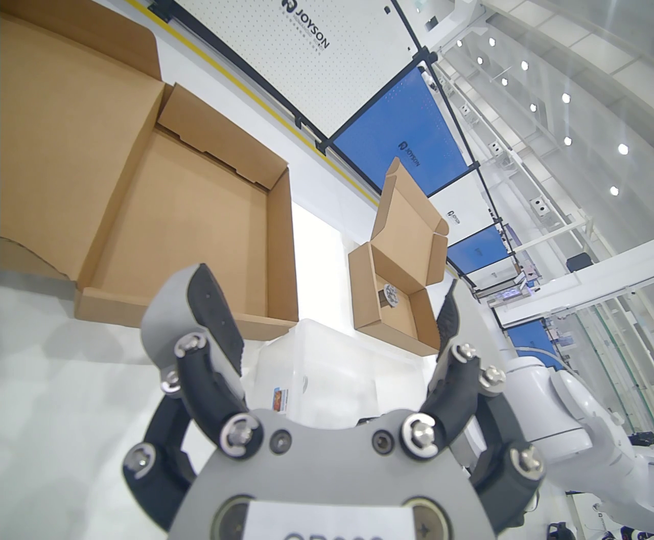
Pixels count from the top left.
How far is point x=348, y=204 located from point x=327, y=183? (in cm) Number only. 29.3
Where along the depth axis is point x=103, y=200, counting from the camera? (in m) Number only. 0.212
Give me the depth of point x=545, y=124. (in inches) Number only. 161.3
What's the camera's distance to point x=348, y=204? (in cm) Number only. 236.4
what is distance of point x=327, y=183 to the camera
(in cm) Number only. 221.4
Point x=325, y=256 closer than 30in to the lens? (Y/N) Y
